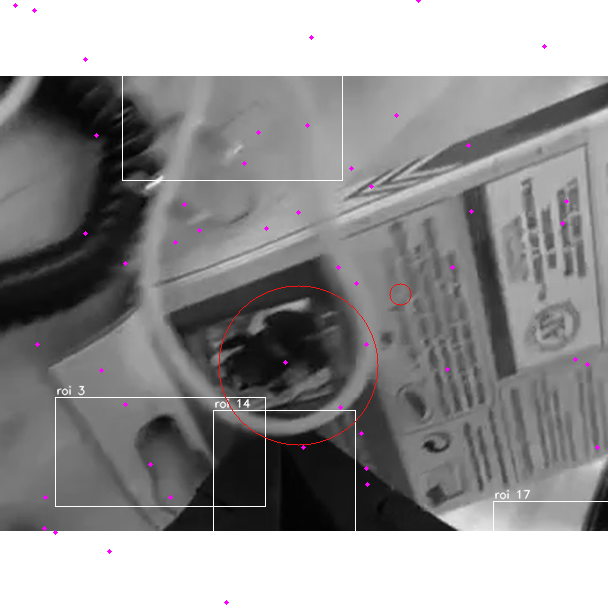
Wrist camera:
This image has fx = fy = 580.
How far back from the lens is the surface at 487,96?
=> Approximately 8.0 inches.
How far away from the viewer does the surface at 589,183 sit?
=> It's roughly 3.7 inches from the lens.
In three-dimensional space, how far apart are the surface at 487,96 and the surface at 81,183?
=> Approximately 6.2 inches.
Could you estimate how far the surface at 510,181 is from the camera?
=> Close to 3.6 inches.
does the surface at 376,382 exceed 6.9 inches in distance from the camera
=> nope
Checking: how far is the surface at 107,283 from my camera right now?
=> I'd say 3.4 inches.
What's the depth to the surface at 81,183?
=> Its depth is about 3.4 inches.
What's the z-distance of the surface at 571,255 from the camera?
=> Roughly 3.8 inches from the viewpoint.
